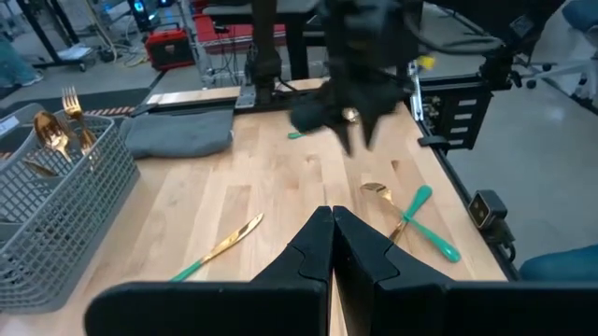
> What is the distance between the camera and the spot at x=436, y=137? A rough figure will do. Answer in a sentence.
Along the camera's viewing axis, the spot at x=436, y=137 is 64 centimetres out.
> From the camera's point of view, is the spot at x=357, y=145 more than 130 centimetres away?
no
> Can you estimate how far the spot at x=357, y=145 is from the spot at x=504, y=40? A rough figure will do. Answer in a sentence.
A straight line from the spot at x=504, y=40 to the spot at x=357, y=145 would be 44 centimetres long.
> Can you tell how far the spot at x=215, y=297 is from the camera? A rough figure will do. Answer in a sentence.
The distance from the camera to the spot at x=215, y=297 is 4 centimetres.
> How far from the camera would you say the spot at x=214, y=92 is? A rough figure will do. Answer in a sentence.
Along the camera's viewing axis, the spot at x=214, y=92 is 90 centimetres out.
> What's the distance from my viewpoint to the spot at x=30, y=166? A rough figure will do. Answer in a sentence.
The estimated depth of the spot at x=30, y=166 from the camera is 48 centimetres.
> What's the depth to the spot at x=504, y=40? A rough figure will do. Answer in a sentence.
The estimated depth of the spot at x=504, y=40 from the camera is 71 centimetres.
